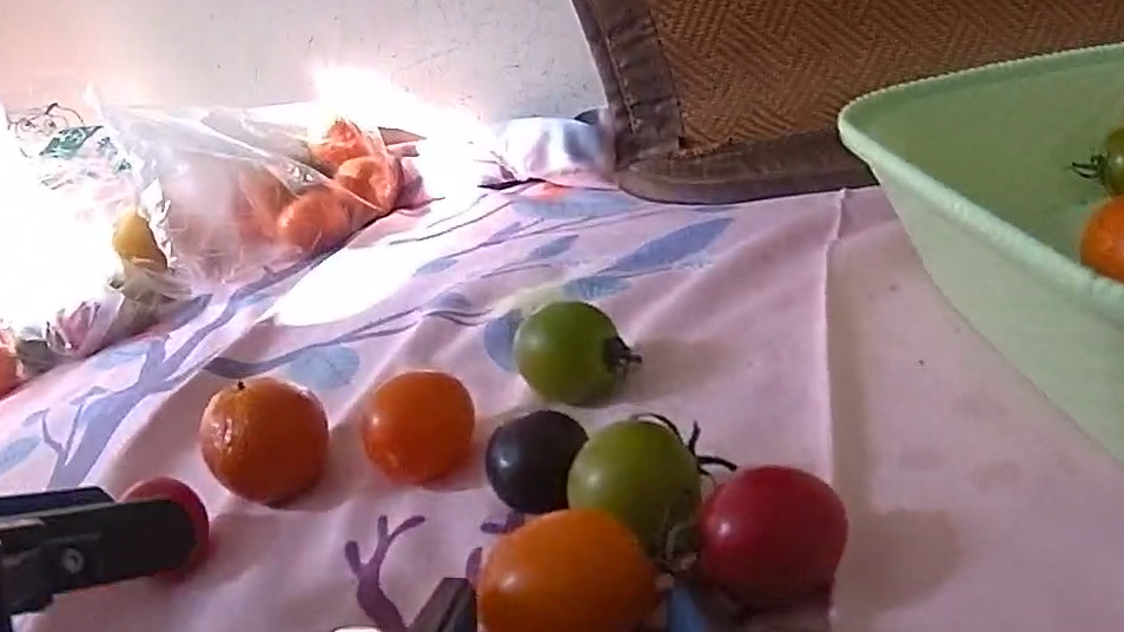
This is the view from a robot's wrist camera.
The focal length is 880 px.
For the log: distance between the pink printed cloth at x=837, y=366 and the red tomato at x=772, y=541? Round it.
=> 9 cm.
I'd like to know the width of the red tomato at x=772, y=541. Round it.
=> 3 cm.
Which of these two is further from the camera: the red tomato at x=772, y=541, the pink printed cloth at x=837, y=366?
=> The pink printed cloth.
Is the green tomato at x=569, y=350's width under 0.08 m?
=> Yep.
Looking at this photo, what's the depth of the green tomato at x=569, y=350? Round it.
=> 24 cm.
